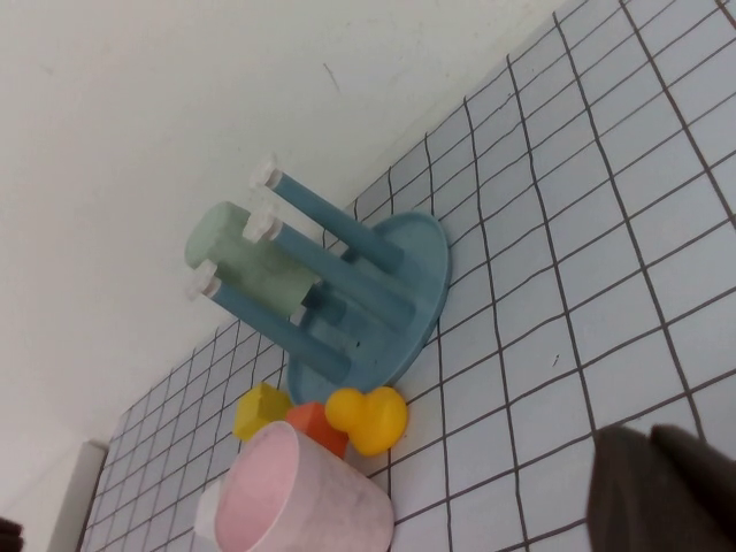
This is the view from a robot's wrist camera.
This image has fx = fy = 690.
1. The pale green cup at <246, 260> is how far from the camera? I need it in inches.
18.0
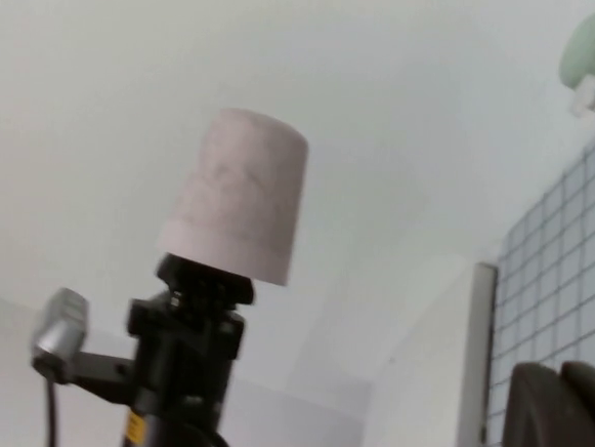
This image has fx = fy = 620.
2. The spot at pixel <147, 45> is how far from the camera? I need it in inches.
29.9
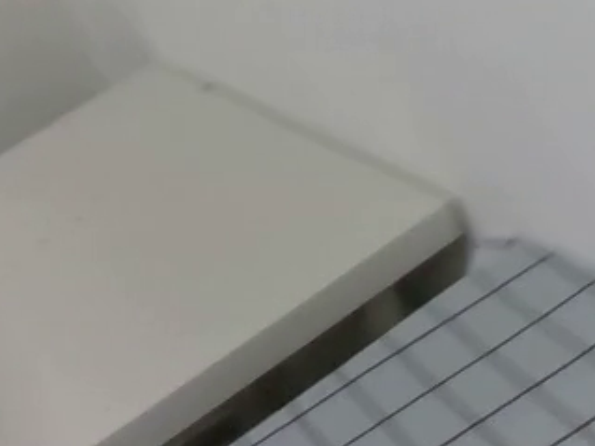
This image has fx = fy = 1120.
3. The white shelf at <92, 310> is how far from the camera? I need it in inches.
36.1
